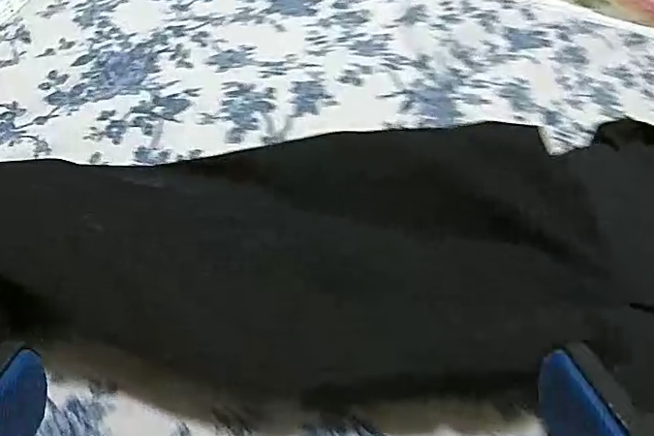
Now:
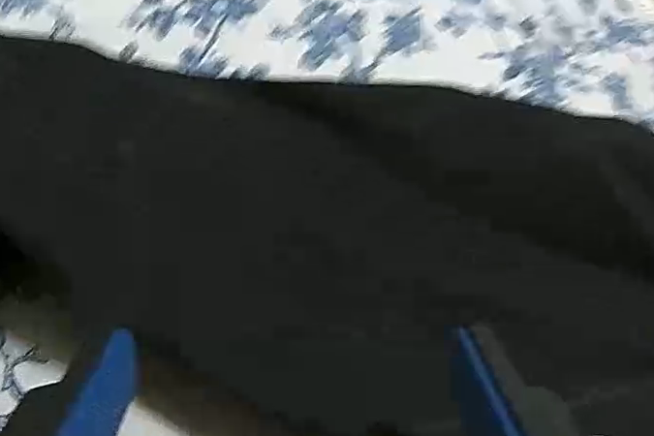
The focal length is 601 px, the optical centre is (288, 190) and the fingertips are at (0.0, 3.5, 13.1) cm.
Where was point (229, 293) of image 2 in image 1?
[176, 307]
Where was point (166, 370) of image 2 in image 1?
[145, 369]
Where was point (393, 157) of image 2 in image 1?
[298, 193]
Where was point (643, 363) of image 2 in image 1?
[519, 309]
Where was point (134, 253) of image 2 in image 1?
[108, 290]
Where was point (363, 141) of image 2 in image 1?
[272, 189]
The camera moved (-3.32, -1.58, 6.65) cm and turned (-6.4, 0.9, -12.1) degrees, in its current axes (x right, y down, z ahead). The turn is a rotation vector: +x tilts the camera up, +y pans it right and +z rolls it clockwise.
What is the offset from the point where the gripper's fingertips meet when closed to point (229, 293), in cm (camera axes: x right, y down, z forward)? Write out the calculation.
Match in image 1: (176, 307)
Lens distortion: small
Without the rotation = (176, 307) rotated by (6.4, -0.9, 12.1) degrees = (153, 213)
Shift in y = 213 − 293 = -80 px
Pixels from centre = 213 − 190 = 23 px
Depth = (focal length × move down − pixels from centre × move ahead) / shift = (601 × (-1.58) − 23 × 6.65) / (-80) = (-949.58 − 152.95) / (-80) = -1102.53 / (-80) = 13.8 cm
Right of the camera = (x − centre x) × depth / focal length = (229 − 288) × 13.8 / 601 = -1.4 cm
Down from the camera = (y − centre y) × depth / focal length = (293 − 190) × 13.8 / 601 = 2.4 cm
Offset = (right, down, depth) − fingertips = (-1.4, 2.4, 13.8) − (0.0, 3.5, 13.1) = (-1.4, -1.1, 0.7) cm
Between the fingers? maybe
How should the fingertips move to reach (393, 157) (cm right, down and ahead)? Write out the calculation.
Match in image 1: (298, 193)
Lens distortion: small
Without the rotation = (298, 193) rotated by (6.4, -0.9, 12.1) degrees = (295, 127)
Shift in x = 295 − 393 = -98 px
Pixels from centre = 295 − 288 = 7 px
Depth = (focal length × move right − pixels from centre × move ahead) / shift = (601 × (-3.32) − 7 × 6.65) / (-98) = (-1995.32 − 46.55) / (-98) = -2041.87 / (-98) = 20.8 cm
Right of the camera = (x − centre x) × depth / focal length = (393 − 288) × 20.8 / 601 = 3.6 cm
Down from the camera = (y − centre y) × depth / focal length = (157 − 190) × 20.8 / 601 = -1.1 cm
Offset = (right, down, depth) − fingertips = (3.6, -1.1, 20.8) − (0.0, 3.5, 13.1) = (3.6, -4.6, 7.7) cm
Between the fingers? no
